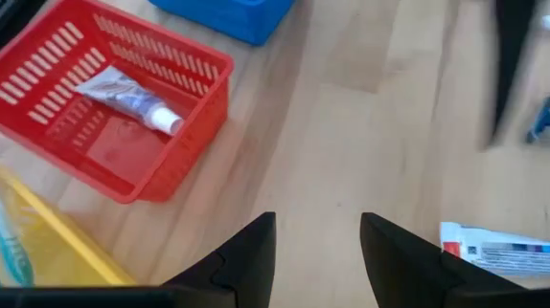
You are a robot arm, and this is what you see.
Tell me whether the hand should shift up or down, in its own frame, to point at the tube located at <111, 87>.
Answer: Up.
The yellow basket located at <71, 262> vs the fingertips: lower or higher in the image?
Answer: Lower.
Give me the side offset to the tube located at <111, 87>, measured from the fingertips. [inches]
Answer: Left by 6.1 in.
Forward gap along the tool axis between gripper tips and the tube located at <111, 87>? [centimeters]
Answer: ~16.0 cm.
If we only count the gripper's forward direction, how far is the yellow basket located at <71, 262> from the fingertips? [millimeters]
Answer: ~70 mm.
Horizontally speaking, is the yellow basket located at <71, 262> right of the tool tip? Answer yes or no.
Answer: No.
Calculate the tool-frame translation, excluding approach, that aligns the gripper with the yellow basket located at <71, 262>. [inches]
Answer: Left by 6.0 in / down by 2.6 in.
